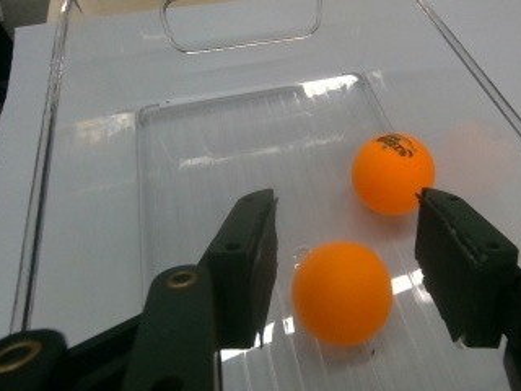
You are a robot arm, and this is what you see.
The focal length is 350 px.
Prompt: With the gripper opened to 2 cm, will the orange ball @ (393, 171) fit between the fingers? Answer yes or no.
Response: no

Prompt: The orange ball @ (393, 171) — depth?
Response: Roughly 16.0 cm from the viewpoint.

